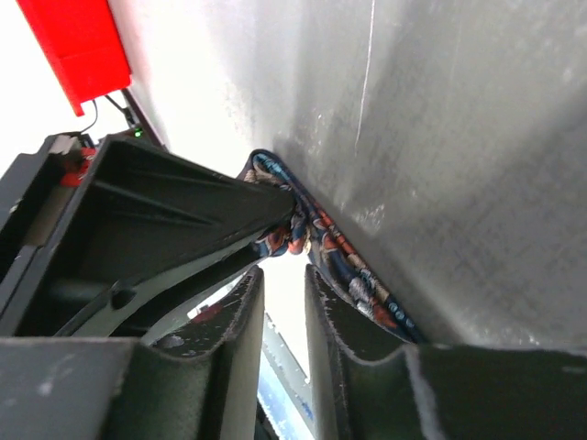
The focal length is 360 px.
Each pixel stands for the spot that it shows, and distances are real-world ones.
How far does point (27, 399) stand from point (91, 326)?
0.09 metres

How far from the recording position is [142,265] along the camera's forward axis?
124 mm

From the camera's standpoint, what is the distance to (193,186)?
0.491ft

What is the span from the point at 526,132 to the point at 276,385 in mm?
456

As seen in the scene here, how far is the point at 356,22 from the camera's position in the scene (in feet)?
0.30

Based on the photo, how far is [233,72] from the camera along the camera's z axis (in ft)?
0.57

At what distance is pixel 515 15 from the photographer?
0.199 feet

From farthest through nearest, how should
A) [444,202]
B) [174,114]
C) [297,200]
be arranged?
[174,114]
[297,200]
[444,202]

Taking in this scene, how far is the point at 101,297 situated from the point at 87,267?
1.5 centimetres

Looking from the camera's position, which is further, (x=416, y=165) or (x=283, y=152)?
(x=283, y=152)

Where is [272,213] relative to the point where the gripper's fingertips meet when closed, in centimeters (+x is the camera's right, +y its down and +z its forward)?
(-0.5, -2.4, 0.1)

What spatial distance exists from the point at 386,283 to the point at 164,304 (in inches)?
3.58

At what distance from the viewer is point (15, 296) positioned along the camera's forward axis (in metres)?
0.10

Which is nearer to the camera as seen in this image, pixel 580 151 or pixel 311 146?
pixel 580 151

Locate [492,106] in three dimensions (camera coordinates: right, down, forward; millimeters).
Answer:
(40, -23, 71)

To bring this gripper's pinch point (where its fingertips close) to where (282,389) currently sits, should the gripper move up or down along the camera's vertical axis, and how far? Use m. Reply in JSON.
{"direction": "down", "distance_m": 0.182}

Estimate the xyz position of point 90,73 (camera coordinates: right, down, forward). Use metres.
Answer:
(-0.226, -0.166, 0.396)

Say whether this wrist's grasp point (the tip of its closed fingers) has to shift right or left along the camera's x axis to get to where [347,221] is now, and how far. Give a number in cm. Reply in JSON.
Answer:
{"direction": "right", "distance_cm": 2.5}

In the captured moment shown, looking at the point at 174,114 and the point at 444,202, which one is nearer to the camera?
the point at 444,202

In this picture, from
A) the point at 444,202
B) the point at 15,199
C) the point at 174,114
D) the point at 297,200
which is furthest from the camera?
the point at 174,114

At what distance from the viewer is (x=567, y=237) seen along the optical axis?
0.228 ft

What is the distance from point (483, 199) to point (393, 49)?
0.136 feet

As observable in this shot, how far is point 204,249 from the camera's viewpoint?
133 millimetres

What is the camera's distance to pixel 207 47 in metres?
0.19

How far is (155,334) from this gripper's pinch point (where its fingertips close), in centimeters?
6.0

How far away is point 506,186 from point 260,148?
0.13m

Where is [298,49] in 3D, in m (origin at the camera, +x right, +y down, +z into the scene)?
(0.002, -0.058, 0.119)
